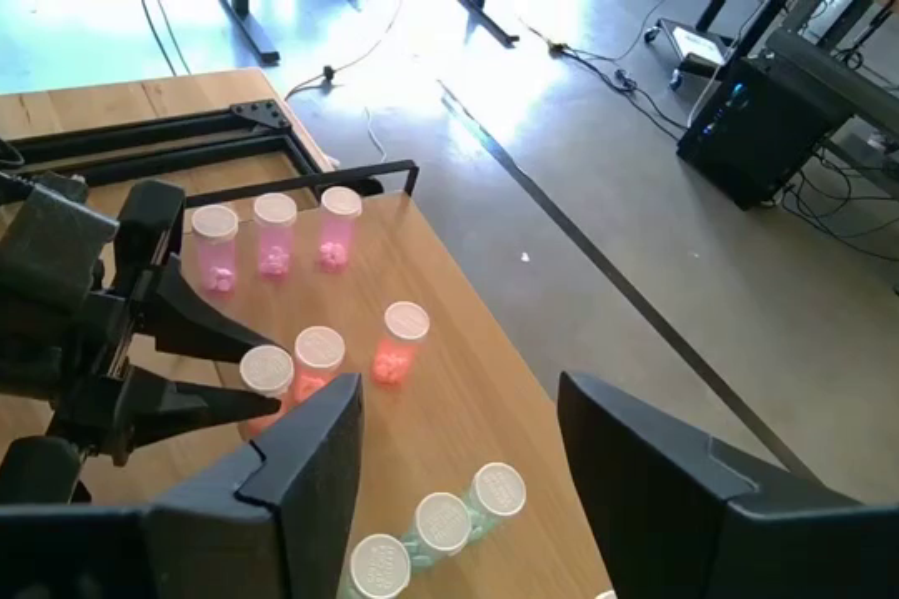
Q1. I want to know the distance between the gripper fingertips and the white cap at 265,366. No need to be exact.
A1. 19 centimetres from the fingertips.

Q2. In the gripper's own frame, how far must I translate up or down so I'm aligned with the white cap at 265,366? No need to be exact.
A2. It's 7 centimetres down.

